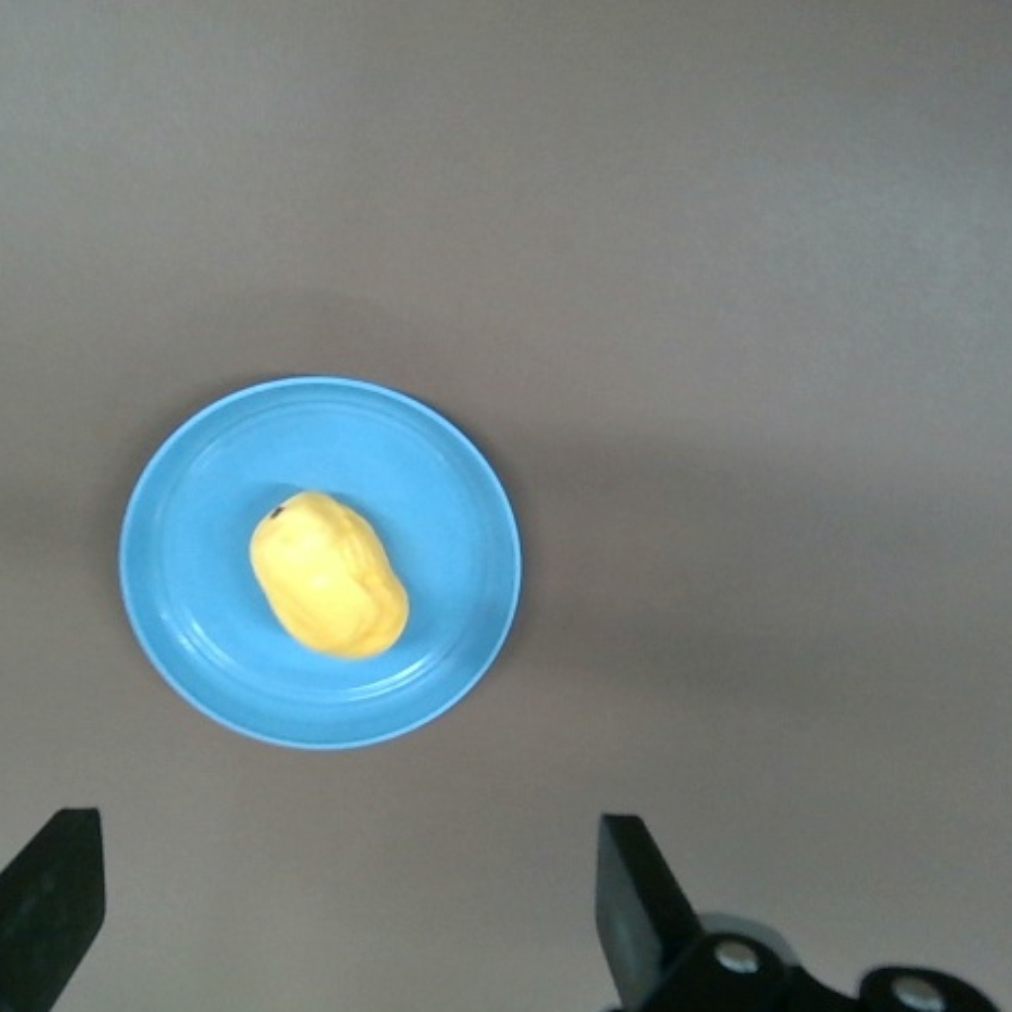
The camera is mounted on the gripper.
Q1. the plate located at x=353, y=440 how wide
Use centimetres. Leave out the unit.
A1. 19.8

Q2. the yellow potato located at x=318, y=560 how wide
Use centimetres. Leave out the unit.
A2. 5.9

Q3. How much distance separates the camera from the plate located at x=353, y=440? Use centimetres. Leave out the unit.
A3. 41.5

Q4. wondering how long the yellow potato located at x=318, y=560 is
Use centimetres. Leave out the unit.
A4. 8.4

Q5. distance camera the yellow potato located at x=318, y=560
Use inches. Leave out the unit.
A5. 15.1

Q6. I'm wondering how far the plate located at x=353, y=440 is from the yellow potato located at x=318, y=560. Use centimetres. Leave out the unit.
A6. 6.7

